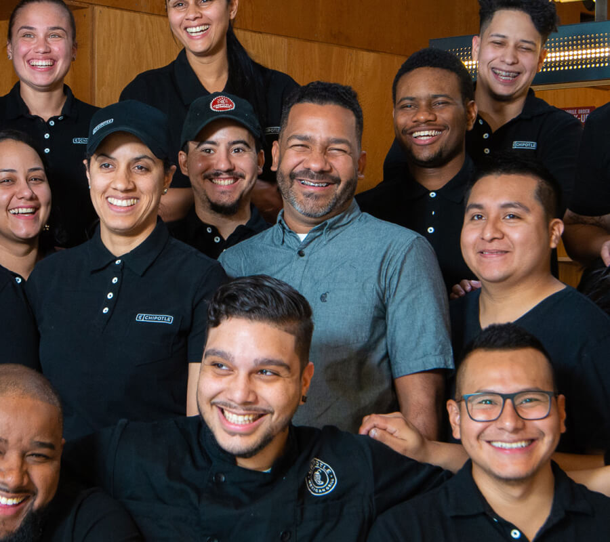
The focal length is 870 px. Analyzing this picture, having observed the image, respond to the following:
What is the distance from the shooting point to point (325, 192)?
2.36 m

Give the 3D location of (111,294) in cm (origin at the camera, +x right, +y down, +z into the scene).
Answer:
(-48, 6, 215)

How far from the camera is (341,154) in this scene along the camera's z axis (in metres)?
2.40

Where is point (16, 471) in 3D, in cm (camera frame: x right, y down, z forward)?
(-55, 38, 166)

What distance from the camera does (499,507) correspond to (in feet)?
5.89

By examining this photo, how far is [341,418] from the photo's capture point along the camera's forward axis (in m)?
2.19

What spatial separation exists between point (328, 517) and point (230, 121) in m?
1.42

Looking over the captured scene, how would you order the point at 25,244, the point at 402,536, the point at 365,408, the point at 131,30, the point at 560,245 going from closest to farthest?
the point at 402,536
the point at 365,408
the point at 25,244
the point at 131,30
the point at 560,245

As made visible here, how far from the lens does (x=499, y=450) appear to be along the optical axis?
5.79ft

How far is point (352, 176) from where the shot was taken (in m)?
2.40

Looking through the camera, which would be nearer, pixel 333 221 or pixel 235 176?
pixel 333 221

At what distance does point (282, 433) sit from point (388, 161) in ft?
5.31

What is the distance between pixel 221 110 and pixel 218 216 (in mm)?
337

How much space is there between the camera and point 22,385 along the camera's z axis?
1.74 metres

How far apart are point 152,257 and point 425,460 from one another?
83 cm

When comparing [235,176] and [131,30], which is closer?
[235,176]

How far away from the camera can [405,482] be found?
1.90 metres

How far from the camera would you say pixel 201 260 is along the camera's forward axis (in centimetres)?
219

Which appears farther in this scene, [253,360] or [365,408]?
[365,408]

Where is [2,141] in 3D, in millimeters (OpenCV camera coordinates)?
(-906, -387, 2609)

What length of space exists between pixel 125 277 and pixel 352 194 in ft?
2.16

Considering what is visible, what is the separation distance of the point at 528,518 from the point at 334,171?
1.05m

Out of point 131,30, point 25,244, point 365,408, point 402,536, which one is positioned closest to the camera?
point 402,536
